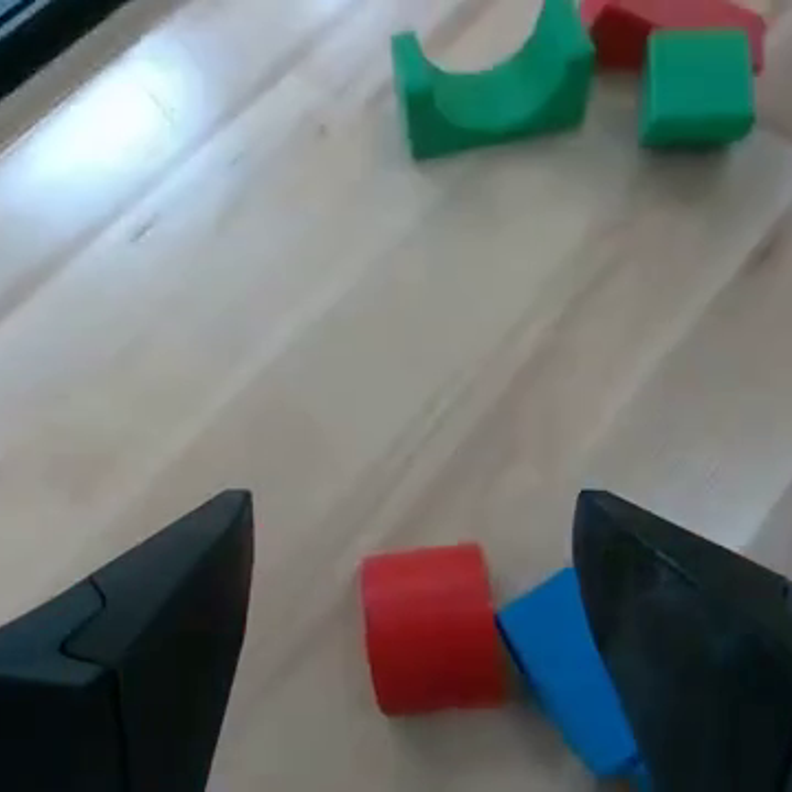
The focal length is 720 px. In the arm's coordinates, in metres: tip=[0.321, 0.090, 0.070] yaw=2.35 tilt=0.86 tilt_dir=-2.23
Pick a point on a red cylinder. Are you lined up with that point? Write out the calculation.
Red cylinder: at (423, 630)
Spot straight below the gripper: (444, 612)
Offset right in the picture ≈ -0.005 m
Offset up in the picture ≈ -0.004 m
Picture right, in the arm's axes = (cos(yaw), sin(yaw)) = (cos(2.35), sin(2.35)) = (-0.703, 0.711)
Picture up, in the arm's axes = (-sin(yaw), cos(yaw)) = (-0.711, -0.703)
Move = offset right × picture right + offset up × picture up = -0.005 × (-0.703, 0.711) + (-0.004) × (-0.711, -0.703) = (0.006, -0.001) m
Goal = tip + move = (0.321, 0.090) + (0.006, -0.001) = (0.327, 0.089) m
Length of the move = √(0.006² + (-0.001)²) = 0.006 m
Lined up (within 0.02 m)? 0.006 < 0.02, so yes
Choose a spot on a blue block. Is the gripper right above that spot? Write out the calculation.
Blue block: at (568, 665)
Spot straight below the gripper: (444, 612)
Offset right in the picture ≈ 0.026 m
Offset up in the picture ≈ -0.013 m
Picture right, in the arm's axes = (cos(yaw), sin(yaw)) = (cos(2.35), sin(2.35)) = (-0.703, 0.711)
Picture up, in the arm's axes = (-sin(yaw), cos(yaw)) = (-0.711, -0.703)
Move = offset right × picture right + offset up × picture up = 0.026 × (-0.703, 0.711) + (-0.013) × (-0.711, -0.703) = (-0.009, 0.028) m
Goal = tip + move = (0.321, 0.090) + (-0.009, 0.028) = (0.312, 0.118) m
Length of the move = √((-0.009)² + 0.028²) = 0.029 m
Lined up (within 0.02 m)? 0.029 ≥ 0.02, so no
